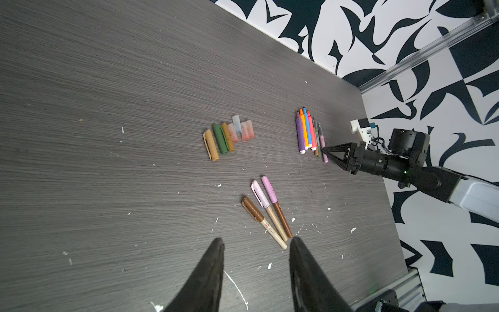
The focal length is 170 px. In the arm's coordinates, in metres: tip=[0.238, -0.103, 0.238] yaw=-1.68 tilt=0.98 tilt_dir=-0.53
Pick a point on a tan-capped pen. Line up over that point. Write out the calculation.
Tan-capped pen: at (247, 203)
Where the gripper would land: (178, 235)
Offset right in the picture ≈ 0.117 m
Offset up in the picture ≈ 0.052 m
Picture right, in the arm's axes = (cos(yaw), sin(yaw)) = (cos(-1.68), sin(-1.68)) = (-0.109, -0.994)
Picture up, in the arm's axes = (-sin(yaw), cos(yaw)) = (0.994, -0.109)
Move = offset right · picture right + offset up · picture up = 0.117 · (-0.109, -0.994) + 0.052 · (0.994, -0.109) = (0.039, -0.122) m
New position = tip + move = (0.238, -0.103) + (0.039, -0.122) = (0.277, -0.225) m
Length of the move = √(0.039² + (-0.122)²) = 0.128 m
Lined up before moving (within 0.02 m)? 0.128 ≥ 0.02, so no
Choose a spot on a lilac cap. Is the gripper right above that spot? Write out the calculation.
Lilac cap: at (266, 181)
Where the gripper would land: (178, 235)
Offset right in the picture ≈ 0.162 m
Offset up in the picture ≈ 0.097 m
Picture right, in the arm's axes = (cos(yaw), sin(yaw)) = (cos(-1.68), sin(-1.68)) = (-0.109, -0.994)
Picture up, in the arm's axes = (-sin(yaw), cos(yaw)) = (0.994, -0.109)
Move = offset right · picture right + offset up · picture up = 0.162 · (-0.109, -0.994) + 0.097 · (0.994, -0.109) = (0.079, -0.172) m
New position = tip + move = (0.238, -0.103) + (0.079, -0.172) = (0.317, -0.275) m
Length of the move = √(0.079² + (-0.172)²) = 0.189 m
Lined up (within 0.02 m)? 0.189 ≥ 0.02, so no
